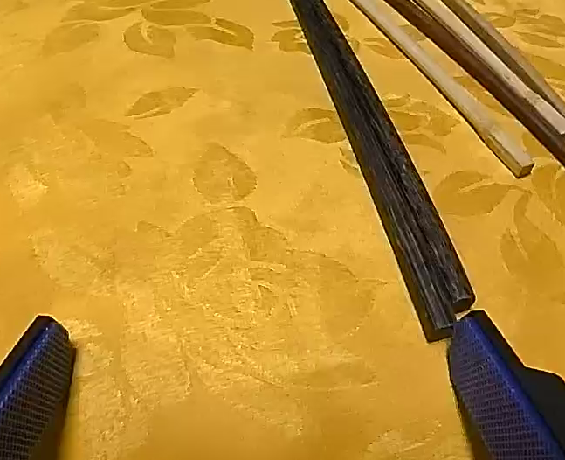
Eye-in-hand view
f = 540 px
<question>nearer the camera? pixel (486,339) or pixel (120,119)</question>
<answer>pixel (486,339)</answer>
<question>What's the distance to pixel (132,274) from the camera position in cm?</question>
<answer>13.3</answer>
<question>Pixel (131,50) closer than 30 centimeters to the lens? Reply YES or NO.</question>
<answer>YES.</answer>
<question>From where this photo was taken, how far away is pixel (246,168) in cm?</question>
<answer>15.7</answer>
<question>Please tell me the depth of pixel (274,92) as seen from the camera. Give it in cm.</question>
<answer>17.8</answer>
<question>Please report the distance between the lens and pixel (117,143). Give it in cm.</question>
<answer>16.2</answer>
